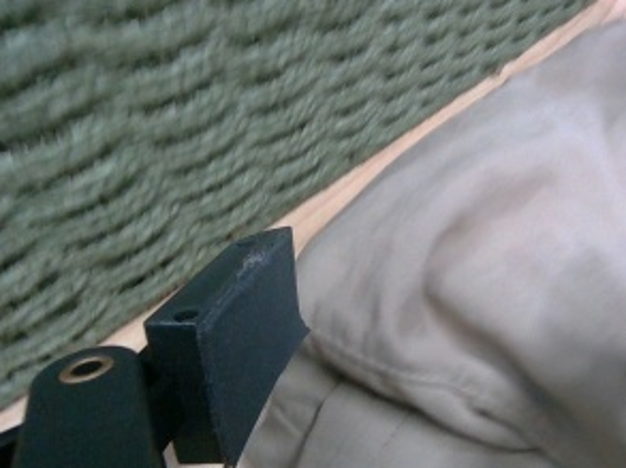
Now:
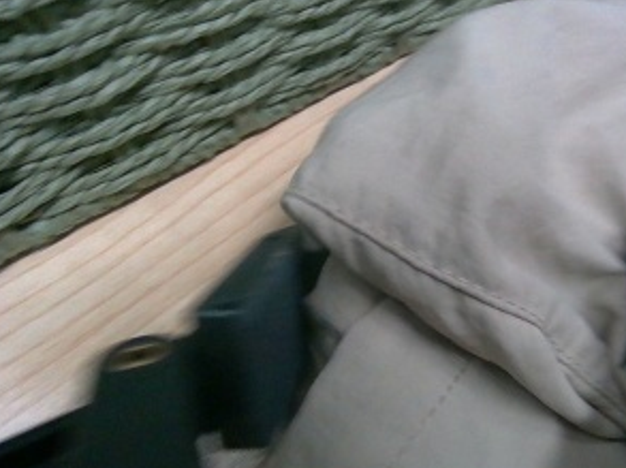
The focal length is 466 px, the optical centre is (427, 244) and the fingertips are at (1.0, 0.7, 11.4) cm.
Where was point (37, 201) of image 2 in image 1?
[89, 318]
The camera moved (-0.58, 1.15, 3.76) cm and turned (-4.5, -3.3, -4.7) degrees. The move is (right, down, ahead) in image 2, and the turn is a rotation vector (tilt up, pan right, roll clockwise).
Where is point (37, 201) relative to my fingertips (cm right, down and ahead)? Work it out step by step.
Same point in image 1: (89, 318)
Lens distortion: small
Corrected for the turn = (89, 318) rotated by (4.5, 3.3, 4.7) degrees = (127, 253)
Shift in x = 127 − 37 = 90 px
Pixels from centre = 127 − 427 = -300 px
Depth = (focal length × move right − pixels from centre × move ahead) ÷ shift = (466 × (-0.58) − (-300) × 3.76) ÷ 90 = (-270.28 − (-1128)) ÷ 90 = 857.72 ÷ 90 = 9.5 cm
Right of the camera = (x − centre x) × depth ÷ focal length = (37 − 427) × 9.5 ÷ 466 = -8.0 cm
Down from the camera = (y − centre y) × depth ÷ focal length = (201 − 244) × 9.5 ÷ 466 = -0.9 cm
From the fingertips = (right, down, depth) − fingertips = (-8.0, -0.9, 9.5) − (1.0, 0.7, 11.4) = (-9.0, -1.6, -1.9) cm
Would the fingertips close on that exact spot? no
